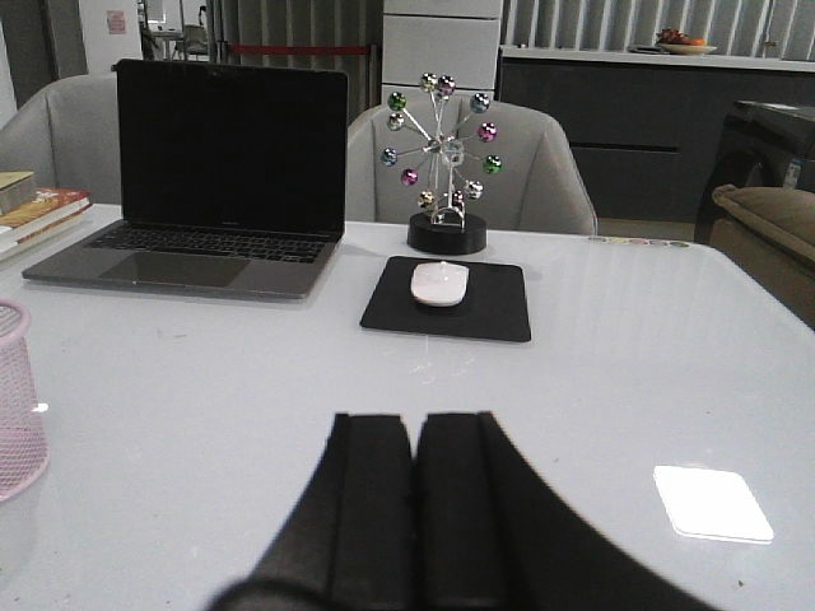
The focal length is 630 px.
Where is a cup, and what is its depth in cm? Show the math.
Pixel: (23, 446)
Opposite edges: (24, 308), (24, 488)
Size in pixels = 488 − 308 = 180 px
Real size ≈ 10.7 cm
Depth = focal length × real size ÷ size in pixels = 630 × 10.7 ÷ 180 = 37.5 cm
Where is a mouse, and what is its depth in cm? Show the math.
Pixel: (437, 283)
Opposite edges: (411, 283), (466, 283)
Size in pixels = 466 − 411 = 55 px
Real size ≈ 5.8 cm
Depth = focal length × real size ÷ size in pixels = 630 × 5.8 ÷ 55 = 66.4 cm
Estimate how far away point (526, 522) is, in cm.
8.3
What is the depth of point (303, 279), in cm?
69.7
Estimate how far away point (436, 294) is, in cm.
63.9
